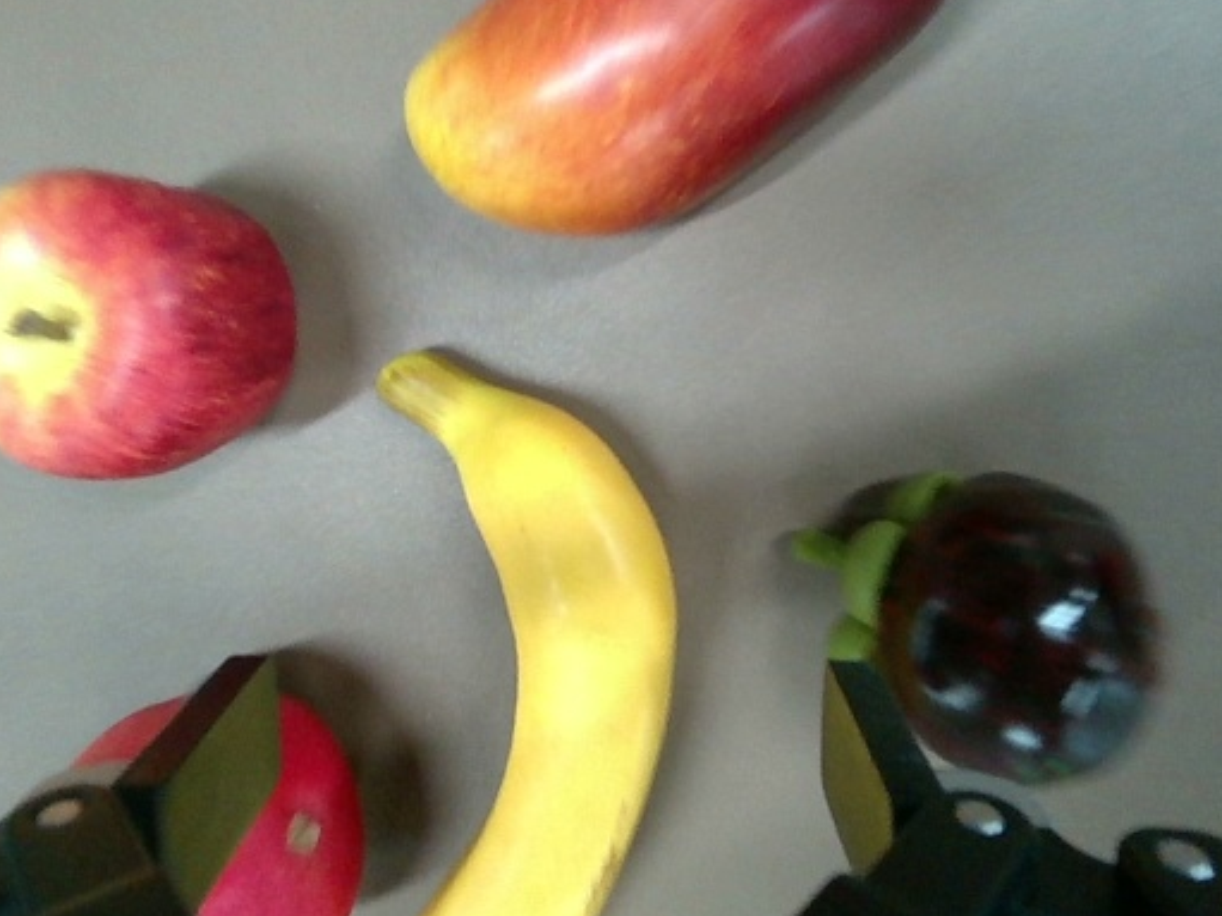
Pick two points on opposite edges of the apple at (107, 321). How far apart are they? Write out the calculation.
Physical size ≈ 6.5 cm
Edges: (107, 173), (107, 477)
Apparent size = 477 − 173 = 304 px
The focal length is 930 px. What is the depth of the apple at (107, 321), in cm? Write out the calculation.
Depth = focal length × physical size ÷ apparent size = 930 × 6.5 ÷ 304 = 19.9 cm
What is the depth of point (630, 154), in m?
0.184
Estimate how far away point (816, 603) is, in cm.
23.3
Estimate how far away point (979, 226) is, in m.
0.219
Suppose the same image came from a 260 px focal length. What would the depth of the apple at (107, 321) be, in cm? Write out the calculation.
Depth = focal length × physical size ÷ apparent size = 260 × 6.5 ÷ 304 = 5.6 cm
